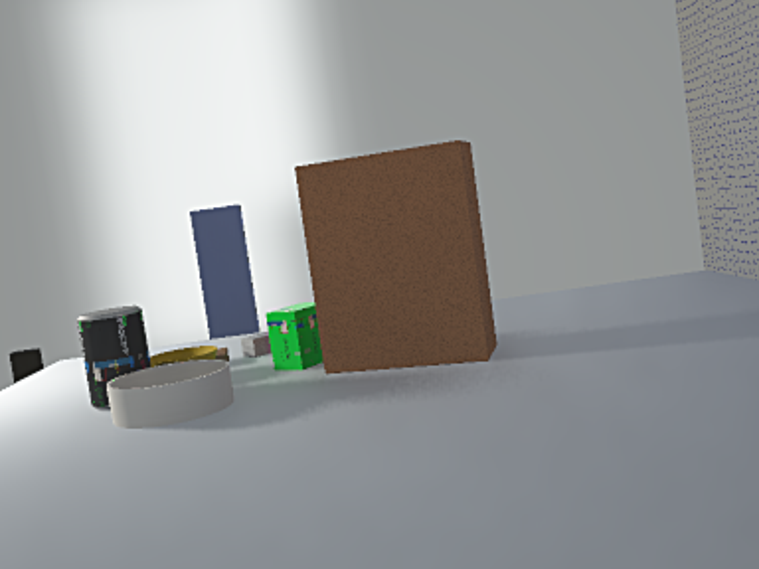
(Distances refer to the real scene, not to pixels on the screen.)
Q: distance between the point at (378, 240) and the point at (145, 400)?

31 cm

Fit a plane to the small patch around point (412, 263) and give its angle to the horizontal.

90°

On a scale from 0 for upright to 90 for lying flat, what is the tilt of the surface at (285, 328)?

1°

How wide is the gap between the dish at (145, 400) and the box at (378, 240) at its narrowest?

12 cm

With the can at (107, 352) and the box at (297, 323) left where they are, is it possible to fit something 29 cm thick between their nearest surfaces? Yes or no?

no

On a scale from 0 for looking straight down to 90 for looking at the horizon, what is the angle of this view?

84°

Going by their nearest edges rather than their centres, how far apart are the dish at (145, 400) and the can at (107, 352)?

1 cm

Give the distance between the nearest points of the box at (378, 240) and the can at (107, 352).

20 cm

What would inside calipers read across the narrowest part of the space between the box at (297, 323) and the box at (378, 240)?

2 cm

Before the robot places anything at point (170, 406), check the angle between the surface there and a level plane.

89°

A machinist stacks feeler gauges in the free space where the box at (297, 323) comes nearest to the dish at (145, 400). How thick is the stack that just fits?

11 cm

